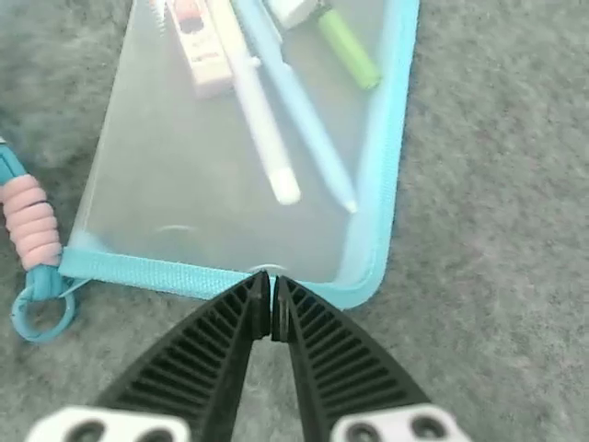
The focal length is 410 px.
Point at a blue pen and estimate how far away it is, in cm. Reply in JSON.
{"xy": [256, 23], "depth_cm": 19.3}
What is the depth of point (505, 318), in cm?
20.1
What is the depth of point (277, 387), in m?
0.176
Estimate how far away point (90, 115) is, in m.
0.177
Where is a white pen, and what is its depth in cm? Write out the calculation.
Position in the image: (250, 92)
Edges: (241, 105), (265, 96)
Span in the image = sqrt((265 - 241)^2 + (105 - 96)^2) = 26 px
True span: about 1.2 cm
Distance from the camera = focal length * true span / span in the image = 410 * 1.2 / 26 = 18.9 cm
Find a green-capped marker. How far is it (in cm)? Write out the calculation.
Position in the image: (336, 31)
Edges: (338, 57), (359, 42)
Span in the image = sqrt((359 - 338)^2 + (57 - 42)^2) = 26 px
True span: about 1.3 cm
Distance from the camera = focal length * true span / span in the image = 410 * 1.3 / 26 = 20.5 cm
